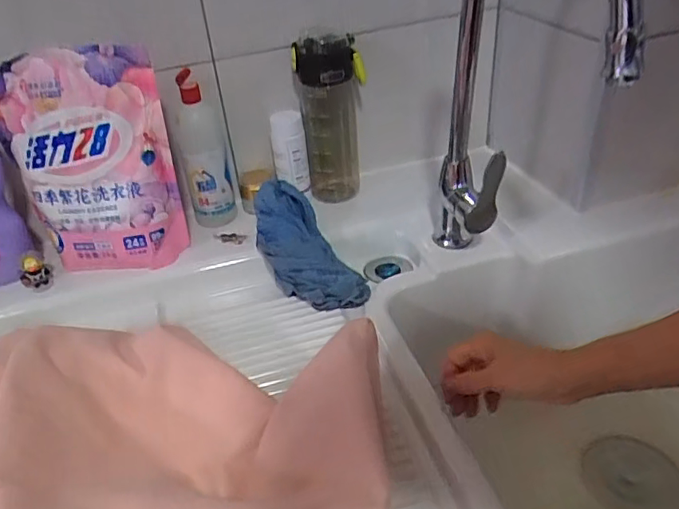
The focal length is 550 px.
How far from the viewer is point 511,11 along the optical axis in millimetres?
780

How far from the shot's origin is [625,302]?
2.464ft

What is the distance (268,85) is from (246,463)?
0.58 metres

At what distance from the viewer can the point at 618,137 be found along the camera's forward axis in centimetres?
68.4

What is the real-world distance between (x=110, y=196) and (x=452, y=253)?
17.10 inches

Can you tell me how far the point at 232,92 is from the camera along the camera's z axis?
0.83 m

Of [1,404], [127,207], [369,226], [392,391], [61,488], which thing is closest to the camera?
[61,488]

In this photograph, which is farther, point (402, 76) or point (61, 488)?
point (402, 76)

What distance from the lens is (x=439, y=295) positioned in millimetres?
703

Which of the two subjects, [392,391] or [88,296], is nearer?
[392,391]

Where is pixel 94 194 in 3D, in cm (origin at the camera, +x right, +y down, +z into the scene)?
(-30.0, -7.4, 66.1)

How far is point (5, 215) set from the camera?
26.46 inches

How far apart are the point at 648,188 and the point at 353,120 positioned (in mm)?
396

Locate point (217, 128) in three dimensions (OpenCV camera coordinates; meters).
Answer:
(-0.161, -0.167, 0.722)

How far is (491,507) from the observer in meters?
0.45

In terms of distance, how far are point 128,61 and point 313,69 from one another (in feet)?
0.75

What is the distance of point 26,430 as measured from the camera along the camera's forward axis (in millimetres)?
409

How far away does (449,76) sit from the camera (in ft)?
2.71

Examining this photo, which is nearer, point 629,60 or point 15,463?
point 15,463

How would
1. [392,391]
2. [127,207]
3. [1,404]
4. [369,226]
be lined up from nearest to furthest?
[1,404] < [392,391] < [127,207] < [369,226]

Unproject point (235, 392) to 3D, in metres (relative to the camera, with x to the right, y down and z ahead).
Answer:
(-0.094, 0.125, 0.496)

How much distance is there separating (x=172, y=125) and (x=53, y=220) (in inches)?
7.59

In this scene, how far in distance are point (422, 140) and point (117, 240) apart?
473 mm
